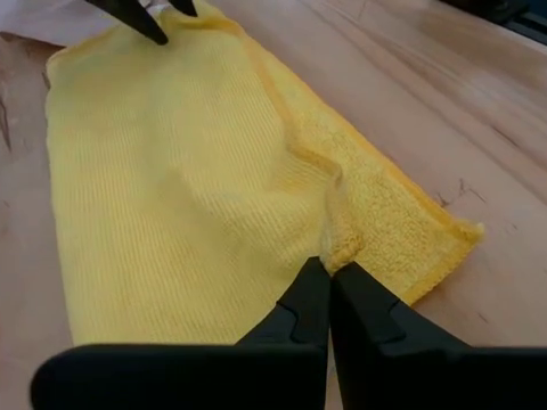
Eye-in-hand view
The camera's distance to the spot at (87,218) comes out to 18.6 centimetres.
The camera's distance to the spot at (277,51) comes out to 25.1 centimetres.
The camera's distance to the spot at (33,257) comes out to 19.8 centimetres.
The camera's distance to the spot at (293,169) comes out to 16.0 centimetres.
